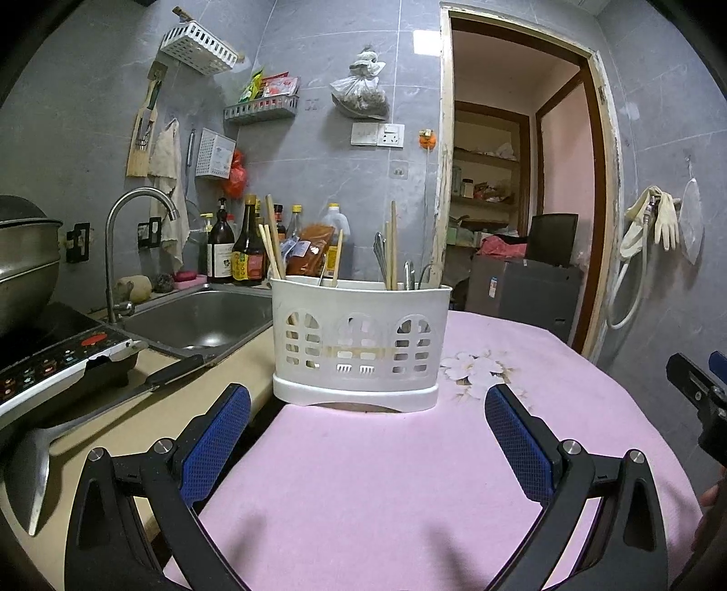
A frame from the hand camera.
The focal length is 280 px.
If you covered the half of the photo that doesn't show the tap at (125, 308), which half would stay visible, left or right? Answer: left
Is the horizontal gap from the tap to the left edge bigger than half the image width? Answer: no
